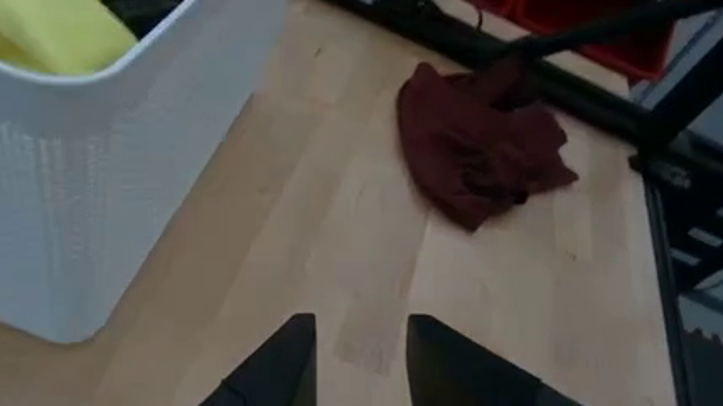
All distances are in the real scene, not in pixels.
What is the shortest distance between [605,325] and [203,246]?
35.9cm

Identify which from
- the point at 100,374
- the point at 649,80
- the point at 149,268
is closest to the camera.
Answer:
the point at 100,374

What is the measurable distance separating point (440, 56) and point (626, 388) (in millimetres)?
439

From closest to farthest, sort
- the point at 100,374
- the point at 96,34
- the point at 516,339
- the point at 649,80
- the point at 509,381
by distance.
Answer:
the point at 509,381 < the point at 96,34 < the point at 100,374 < the point at 516,339 < the point at 649,80

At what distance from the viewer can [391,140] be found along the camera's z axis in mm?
566

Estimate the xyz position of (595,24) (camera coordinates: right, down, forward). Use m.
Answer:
(0.270, -0.206, 0.675)

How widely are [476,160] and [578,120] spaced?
24.9cm

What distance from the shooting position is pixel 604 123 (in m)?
0.74

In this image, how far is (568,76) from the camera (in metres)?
0.76

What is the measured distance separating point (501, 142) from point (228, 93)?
0.30m

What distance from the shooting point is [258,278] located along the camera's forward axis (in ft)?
1.30

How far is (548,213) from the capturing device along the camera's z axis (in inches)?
22.83

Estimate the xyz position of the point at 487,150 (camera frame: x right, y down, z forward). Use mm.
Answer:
(125, -51, 566)

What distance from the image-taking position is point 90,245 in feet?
0.79

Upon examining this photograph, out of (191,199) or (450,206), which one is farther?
(450,206)

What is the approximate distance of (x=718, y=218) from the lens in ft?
2.51

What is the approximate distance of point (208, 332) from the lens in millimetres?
353

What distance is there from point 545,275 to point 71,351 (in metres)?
0.40

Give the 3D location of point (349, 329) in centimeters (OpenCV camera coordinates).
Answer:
(-0.9, 9.3, 39.7)

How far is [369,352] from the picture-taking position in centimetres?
39.0

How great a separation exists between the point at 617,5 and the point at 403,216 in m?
1.87

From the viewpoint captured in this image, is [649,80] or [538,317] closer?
[538,317]

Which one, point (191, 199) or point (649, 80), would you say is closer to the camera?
point (191, 199)
